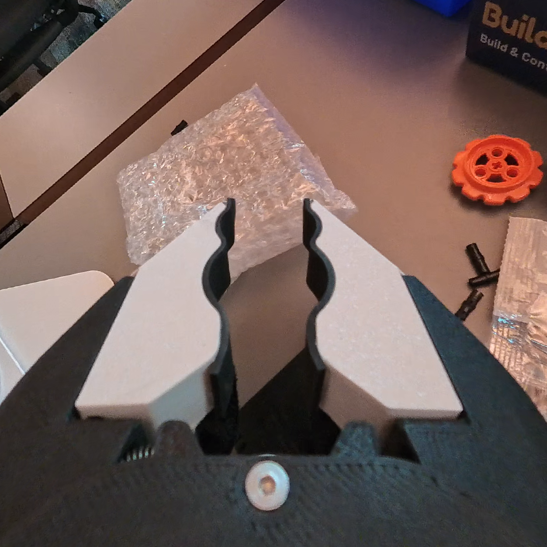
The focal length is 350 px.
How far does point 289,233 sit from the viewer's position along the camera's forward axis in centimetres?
18.6

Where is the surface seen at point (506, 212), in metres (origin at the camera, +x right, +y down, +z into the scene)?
(0.120, -0.032, 0.180)

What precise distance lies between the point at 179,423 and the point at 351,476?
29 millimetres

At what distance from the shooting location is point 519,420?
0.210ft

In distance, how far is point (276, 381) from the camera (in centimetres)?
17.5

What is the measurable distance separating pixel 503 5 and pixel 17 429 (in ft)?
0.816

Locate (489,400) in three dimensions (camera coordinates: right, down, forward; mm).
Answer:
(39, 23, 67)

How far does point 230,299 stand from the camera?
8.61 inches

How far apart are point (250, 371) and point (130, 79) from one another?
0.969 ft

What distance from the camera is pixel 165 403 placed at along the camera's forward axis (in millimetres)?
67

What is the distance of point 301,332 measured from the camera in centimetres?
19.8

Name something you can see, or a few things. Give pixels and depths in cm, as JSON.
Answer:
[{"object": "bubble-wrap bag", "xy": [223, 167], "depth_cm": 21.1}]

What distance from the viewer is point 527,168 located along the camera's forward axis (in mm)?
173

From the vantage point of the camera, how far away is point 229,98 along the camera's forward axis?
0.885ft
